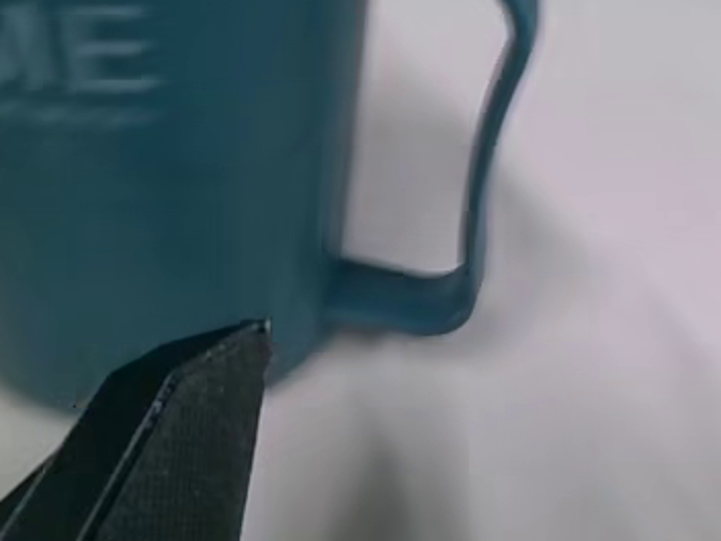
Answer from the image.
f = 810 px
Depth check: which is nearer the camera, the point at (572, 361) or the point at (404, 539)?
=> The point at (404, 539)
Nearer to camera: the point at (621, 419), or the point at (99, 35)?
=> The point at (99, 35)
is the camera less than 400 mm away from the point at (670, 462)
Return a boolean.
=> True
